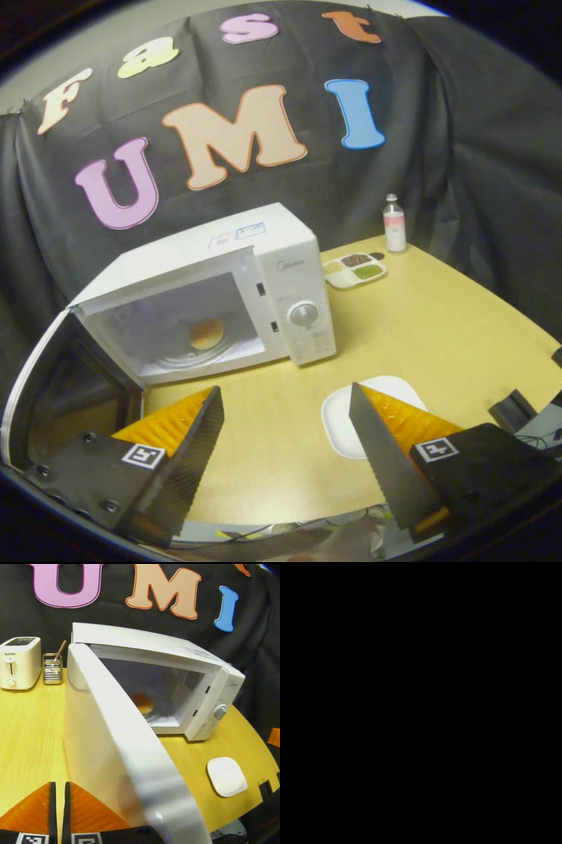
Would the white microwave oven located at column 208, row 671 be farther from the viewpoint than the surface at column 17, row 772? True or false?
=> true
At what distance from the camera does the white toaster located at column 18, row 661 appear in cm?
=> 43.3 centimeters
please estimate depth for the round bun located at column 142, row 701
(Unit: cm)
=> 48.9 centimeters
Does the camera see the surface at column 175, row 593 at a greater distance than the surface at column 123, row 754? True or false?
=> true
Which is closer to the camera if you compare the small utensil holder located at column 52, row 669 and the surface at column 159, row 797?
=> the surface at column 159, row 797
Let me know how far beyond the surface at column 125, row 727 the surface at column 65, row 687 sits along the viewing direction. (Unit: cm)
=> 45.5 centimeters
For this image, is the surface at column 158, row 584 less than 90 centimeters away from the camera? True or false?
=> true
